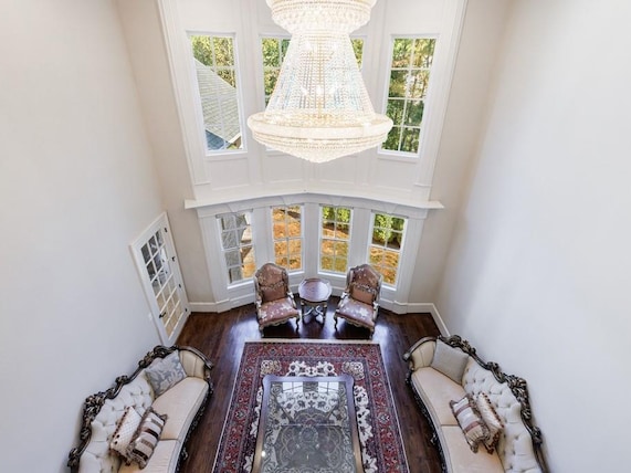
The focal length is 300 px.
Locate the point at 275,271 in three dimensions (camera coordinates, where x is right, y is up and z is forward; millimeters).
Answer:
(-722, -628, 5455)

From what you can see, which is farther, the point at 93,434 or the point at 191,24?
the point at 191,24

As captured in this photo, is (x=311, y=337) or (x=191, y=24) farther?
(x=311, y=337)

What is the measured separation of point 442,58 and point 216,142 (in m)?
3.35

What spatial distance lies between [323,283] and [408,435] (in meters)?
2.63

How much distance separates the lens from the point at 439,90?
4059 millimetres

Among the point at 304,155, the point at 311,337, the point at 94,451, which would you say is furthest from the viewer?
the point at 311,337

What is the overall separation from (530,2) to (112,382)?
20.4 feet

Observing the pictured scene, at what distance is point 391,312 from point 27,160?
5.55m

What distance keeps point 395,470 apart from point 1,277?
4215 millimetres

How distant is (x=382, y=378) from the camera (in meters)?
4.58

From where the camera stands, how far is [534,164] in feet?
10.4

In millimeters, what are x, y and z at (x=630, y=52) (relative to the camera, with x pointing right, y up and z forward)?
(2246, 1313, 2218)

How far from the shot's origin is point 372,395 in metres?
4.36

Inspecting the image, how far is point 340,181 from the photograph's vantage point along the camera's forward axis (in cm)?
522

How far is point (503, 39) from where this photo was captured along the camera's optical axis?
3751 millimetres

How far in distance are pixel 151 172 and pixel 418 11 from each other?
4197 millimetres

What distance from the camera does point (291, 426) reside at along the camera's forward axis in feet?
11.6

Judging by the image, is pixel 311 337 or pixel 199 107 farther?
pixel 311 337

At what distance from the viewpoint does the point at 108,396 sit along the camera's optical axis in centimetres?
317

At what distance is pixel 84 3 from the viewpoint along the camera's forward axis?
3015 mm

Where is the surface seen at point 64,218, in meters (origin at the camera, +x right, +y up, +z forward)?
(-2.33, 0.17, 2.77)

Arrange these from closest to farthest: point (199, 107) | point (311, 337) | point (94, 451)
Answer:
point (94, 451), point (199, 107), point (311, 337)
